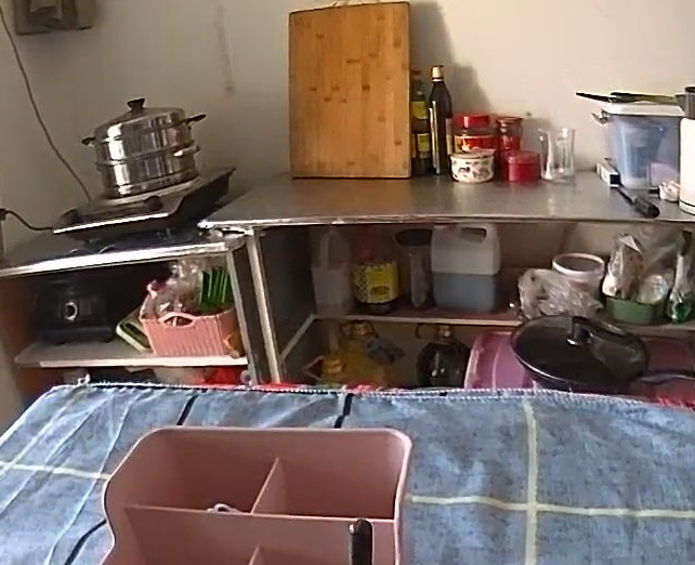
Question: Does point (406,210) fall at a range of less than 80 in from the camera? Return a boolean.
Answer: true

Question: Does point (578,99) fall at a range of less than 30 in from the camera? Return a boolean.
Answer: false

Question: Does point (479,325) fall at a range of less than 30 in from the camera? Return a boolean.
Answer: false

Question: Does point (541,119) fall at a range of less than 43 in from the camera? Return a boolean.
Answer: false

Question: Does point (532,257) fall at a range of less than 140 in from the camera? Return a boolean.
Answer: true

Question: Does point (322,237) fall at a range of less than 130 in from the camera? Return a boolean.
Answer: true

